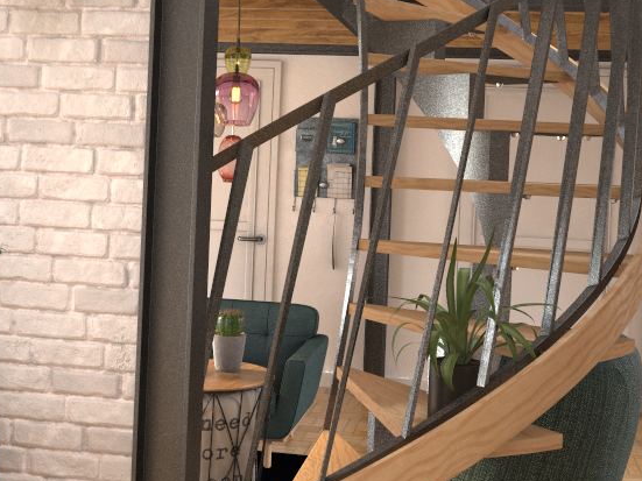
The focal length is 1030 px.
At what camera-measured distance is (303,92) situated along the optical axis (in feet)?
24.0

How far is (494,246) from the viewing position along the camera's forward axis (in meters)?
3.65

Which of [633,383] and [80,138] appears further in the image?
[633,383]

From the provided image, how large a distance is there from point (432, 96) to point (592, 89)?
0.63 meters

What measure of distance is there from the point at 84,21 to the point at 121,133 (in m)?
0.31

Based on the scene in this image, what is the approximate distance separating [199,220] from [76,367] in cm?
52

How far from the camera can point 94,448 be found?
269 cm

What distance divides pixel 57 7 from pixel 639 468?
172 inches

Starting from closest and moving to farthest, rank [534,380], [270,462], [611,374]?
1. [534,380]
2. [611,374]
3. [270,462]

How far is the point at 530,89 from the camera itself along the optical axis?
2.87 metres

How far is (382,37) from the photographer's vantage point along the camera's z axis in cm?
427

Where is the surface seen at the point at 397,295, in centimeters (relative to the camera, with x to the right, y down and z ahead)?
(54, 38, 731)

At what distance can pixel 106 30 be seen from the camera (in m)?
2.61

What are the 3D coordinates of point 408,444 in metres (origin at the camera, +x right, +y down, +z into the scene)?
(0.23, 0.53, 2.75)

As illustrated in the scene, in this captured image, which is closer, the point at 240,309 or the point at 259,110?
the point at 240,309

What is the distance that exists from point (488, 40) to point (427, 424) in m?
1.04

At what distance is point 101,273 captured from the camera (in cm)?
266

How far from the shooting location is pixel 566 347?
2893 millimetres

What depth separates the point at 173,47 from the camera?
254 cm

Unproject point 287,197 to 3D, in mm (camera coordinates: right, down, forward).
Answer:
(-242, -311, 7388)

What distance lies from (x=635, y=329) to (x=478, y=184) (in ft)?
12.6

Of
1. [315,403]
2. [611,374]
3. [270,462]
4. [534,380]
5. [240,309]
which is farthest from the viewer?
[315,403]
